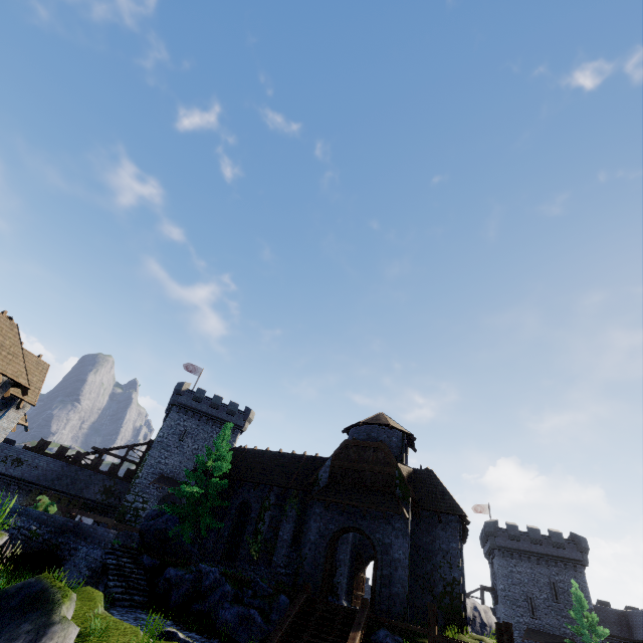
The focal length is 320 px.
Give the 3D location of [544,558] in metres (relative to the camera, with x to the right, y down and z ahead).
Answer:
(29.16, 31.00, 42.12)

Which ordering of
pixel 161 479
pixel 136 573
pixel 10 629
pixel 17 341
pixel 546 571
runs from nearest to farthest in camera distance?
pixel 10 629 < pixel 136 573 < pixel 17 341 < pixel 161 479 < pixel 546 571

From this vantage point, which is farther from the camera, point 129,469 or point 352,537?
point 129,469

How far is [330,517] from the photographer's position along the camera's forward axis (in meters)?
20.3

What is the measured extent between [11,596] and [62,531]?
51.2 feet

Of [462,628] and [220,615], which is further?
[462,628]

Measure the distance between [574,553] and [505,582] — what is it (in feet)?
31.1

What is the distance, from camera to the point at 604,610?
3938 cm

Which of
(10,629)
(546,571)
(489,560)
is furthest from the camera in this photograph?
(489,560)

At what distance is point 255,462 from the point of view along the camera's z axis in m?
28.1

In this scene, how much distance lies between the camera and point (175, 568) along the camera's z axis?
17016 millimetres

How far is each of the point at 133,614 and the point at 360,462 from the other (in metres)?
13.9

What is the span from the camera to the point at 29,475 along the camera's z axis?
3475 centimetres

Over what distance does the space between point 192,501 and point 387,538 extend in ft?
46.0

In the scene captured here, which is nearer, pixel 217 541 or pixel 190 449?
pixel 217 541

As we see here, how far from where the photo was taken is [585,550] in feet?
135

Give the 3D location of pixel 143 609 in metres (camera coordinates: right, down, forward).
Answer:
(-8.53, 13.77, 15.38)

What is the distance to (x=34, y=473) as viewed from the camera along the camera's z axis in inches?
1379

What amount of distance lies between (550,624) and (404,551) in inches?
1494

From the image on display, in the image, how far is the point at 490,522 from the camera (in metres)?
45.4

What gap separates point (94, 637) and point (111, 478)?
126 feet

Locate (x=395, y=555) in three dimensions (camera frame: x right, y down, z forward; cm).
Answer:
(417, 1319, 1816)

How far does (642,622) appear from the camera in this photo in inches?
1387
